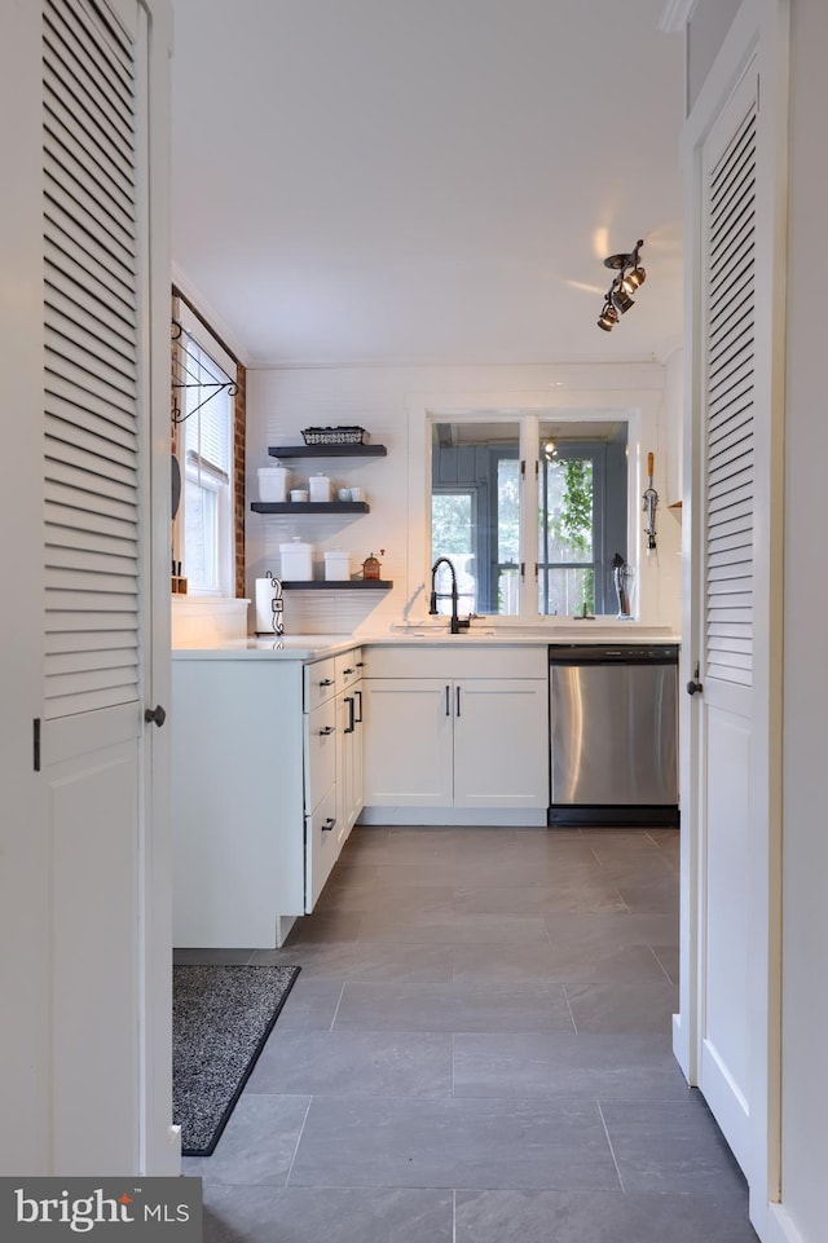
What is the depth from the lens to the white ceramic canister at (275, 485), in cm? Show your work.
Edges: (273, 467), (273, 503)
Physical size across the line of sight ≈ 21.2 cm
Apparent size = 503 − 467 = 36 px
Focal length ≈ 800 px
Distance = focal length × physical size ÷ apparent size = 800 × 21.2 ÷ 36 = 471.1 cm
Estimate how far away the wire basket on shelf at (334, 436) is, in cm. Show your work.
Edges: (301, 436), (368, 434)
Physical size across the line of sight ≈ 39.2 cm
Apparent size = √((368 − 301)² + (436 − 434)²) = 67 px
Distance = focal length × physical size ÷ apparent size = 800 × 39.2 ÷ 67 = 468.1 cm
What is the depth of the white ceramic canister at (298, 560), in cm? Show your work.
Edges: (295, 538), (295, 582)
Physical size across the line of sight ≈ 25.8 cm
Apparent size = 582 − 538 = 44 px
Distance = focal length × physical size ÷ apparent size = 800 × 25.8 ÷ 44 = 469.1 cm
